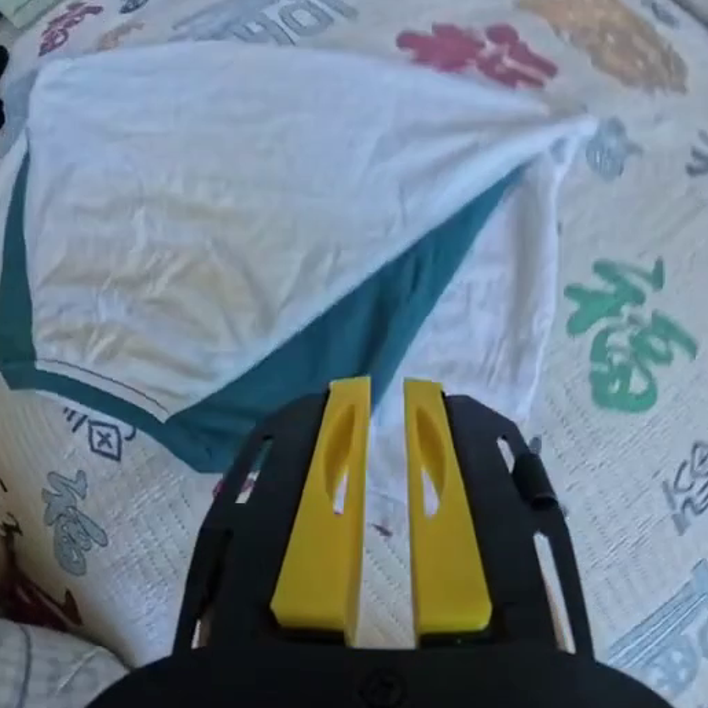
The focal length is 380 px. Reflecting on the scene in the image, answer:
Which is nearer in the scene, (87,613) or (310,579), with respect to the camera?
(310,579)

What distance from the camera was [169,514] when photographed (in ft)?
0.76

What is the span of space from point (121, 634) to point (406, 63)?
49.8cm

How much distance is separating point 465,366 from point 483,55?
0.26m

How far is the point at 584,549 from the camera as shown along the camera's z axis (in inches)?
7.88

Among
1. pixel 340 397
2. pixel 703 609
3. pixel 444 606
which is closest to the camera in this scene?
pixel 444 606

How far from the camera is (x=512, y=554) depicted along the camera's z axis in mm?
61

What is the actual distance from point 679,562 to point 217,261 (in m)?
0.39

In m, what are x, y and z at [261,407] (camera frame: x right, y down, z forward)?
(-0.055, 0.031, 0.226)

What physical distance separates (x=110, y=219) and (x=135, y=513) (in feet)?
0.70

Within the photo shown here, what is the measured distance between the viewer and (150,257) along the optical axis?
245mm

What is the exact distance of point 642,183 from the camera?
228 millimetres

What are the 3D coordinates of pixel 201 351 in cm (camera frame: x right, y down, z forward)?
(-9.6, -0.3, 23.4)

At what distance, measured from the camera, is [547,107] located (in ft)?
0.79

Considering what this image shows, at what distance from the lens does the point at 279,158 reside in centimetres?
24.7

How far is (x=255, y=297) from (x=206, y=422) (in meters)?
0.08

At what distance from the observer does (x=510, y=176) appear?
0.23 m

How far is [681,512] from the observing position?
196 millimetres

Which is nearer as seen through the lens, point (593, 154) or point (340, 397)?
point (340, 397)

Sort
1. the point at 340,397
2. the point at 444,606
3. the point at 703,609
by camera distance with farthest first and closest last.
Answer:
1. the point at 703,609
2. the point at 340,397
3. the point at 444,606

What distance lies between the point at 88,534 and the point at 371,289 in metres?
0.28

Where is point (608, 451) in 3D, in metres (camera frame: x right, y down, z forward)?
(0.161, 0.059, 0.205)

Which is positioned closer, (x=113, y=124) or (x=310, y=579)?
(x=310, y=579)
